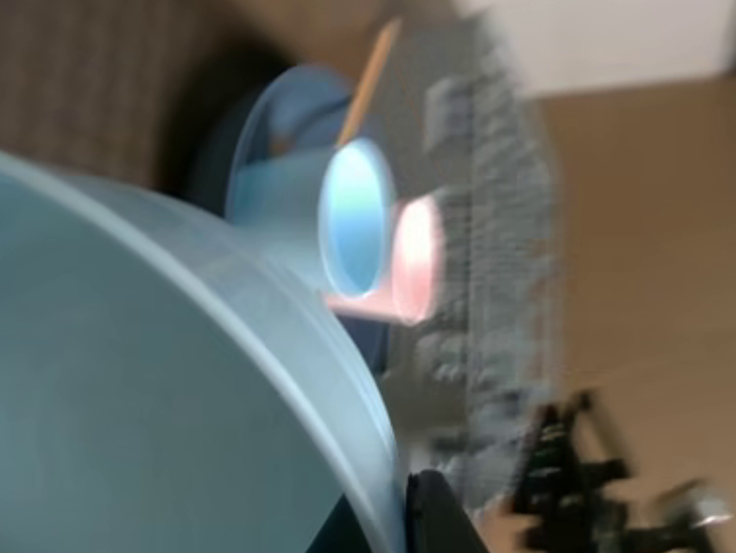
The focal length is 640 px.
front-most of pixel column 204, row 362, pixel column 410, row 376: Pixel column 204, row 362.
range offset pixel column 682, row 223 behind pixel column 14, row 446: 82 cm.
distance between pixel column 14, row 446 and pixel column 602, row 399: 91 cm.
